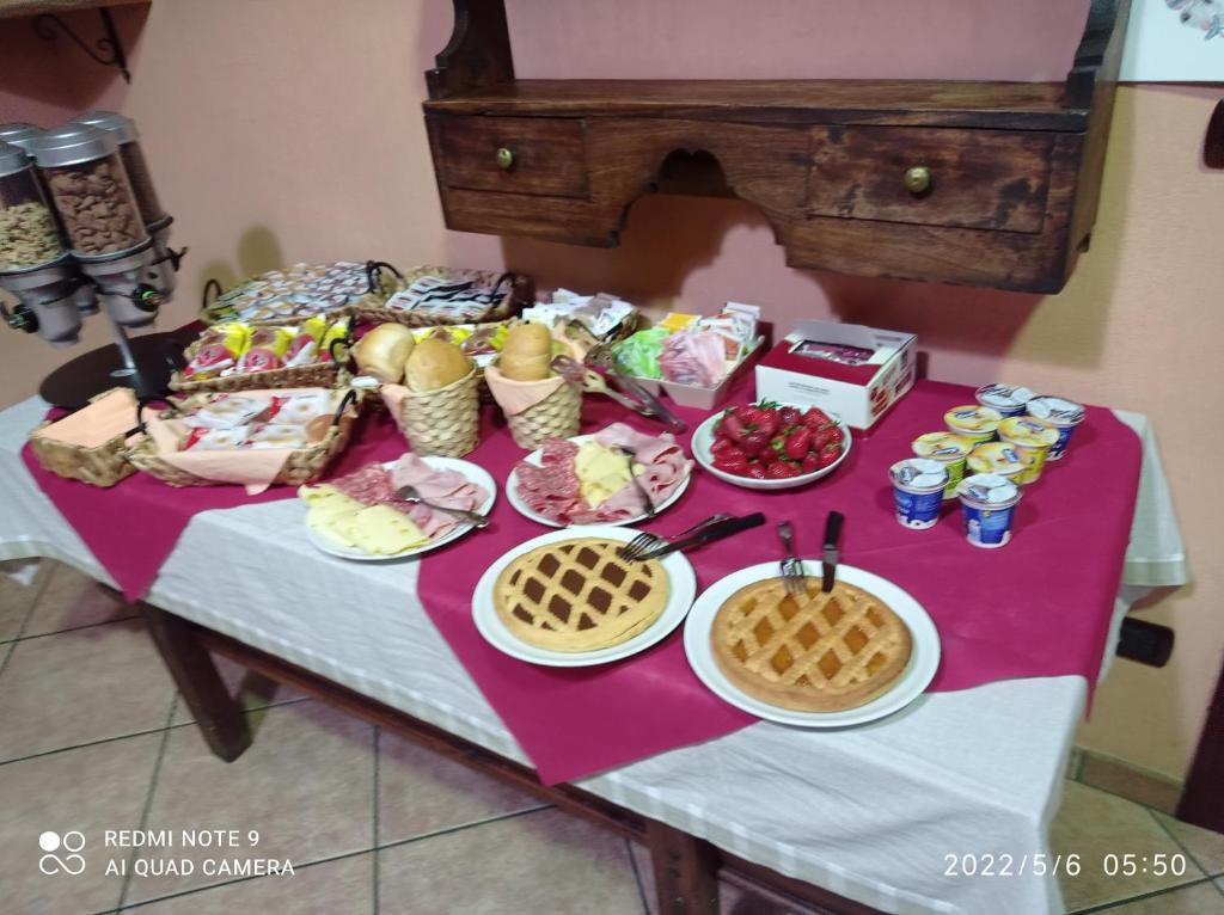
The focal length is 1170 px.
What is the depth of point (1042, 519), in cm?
156.9
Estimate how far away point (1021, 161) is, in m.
1.48
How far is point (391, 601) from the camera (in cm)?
160.1
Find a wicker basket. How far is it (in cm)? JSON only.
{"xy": [287, 476], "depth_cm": 180.1}
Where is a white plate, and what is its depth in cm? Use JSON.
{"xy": [814, 719], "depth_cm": 131.3}
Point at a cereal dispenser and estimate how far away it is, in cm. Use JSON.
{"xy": [102, 219], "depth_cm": 201.5}
